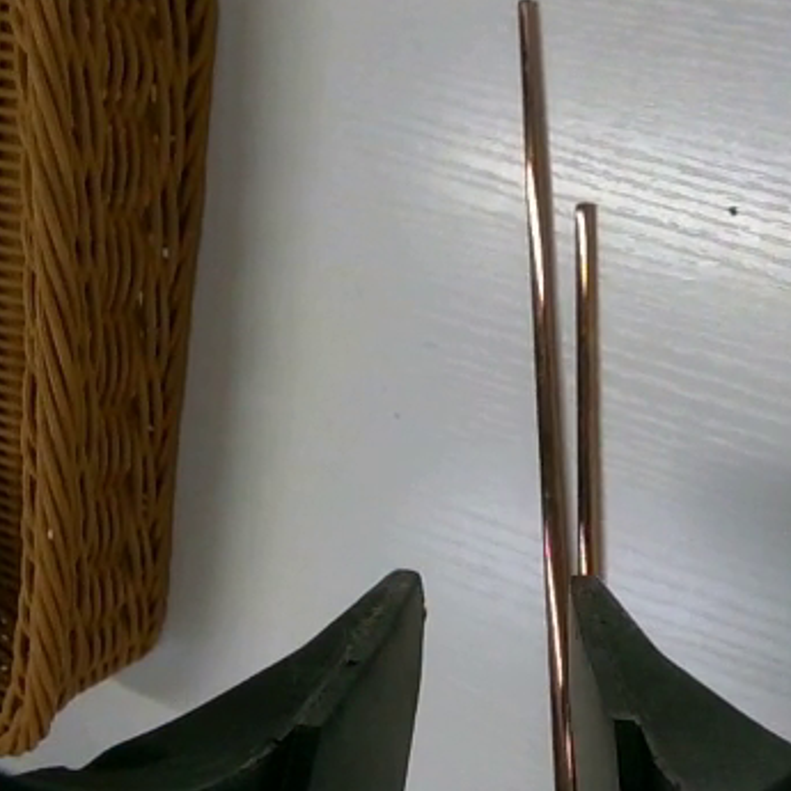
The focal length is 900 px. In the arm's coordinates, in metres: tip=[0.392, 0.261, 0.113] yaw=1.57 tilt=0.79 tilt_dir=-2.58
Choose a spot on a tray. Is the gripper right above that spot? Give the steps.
Tray: pixel (118, 278)
Going straight down, the gripper lands at: (682, 480)
Offset right in the picture ≈ -0.159 m
Offset up in the picture ≈ 0.051 m
Picture right, in the arm's axes = (cos(yaw), sin(yaw)) = (cos(1.57), sin(1.57)) = (0.001, 1.000)
Picture up, in the arm's axes = (-sin(yaw), cos(yaw)) = (-1.000, 0.001)
Move = offset right * picture right + offset up * picture up = -0.159 * (0.001, 1.000) + 0.051 * (-1.000, 0.001) = (-0.051, -0.159) m
New position = tip + move = (0.392, 0.261) + (-0.051, -0.159) = (0.341, 0.102) m
Distance to move = sqrt((-0.051)^2 + (-0.159)^2) = 0.167 m
Lined up (within 0.02 m)? 0.167 >= 0.02, so no
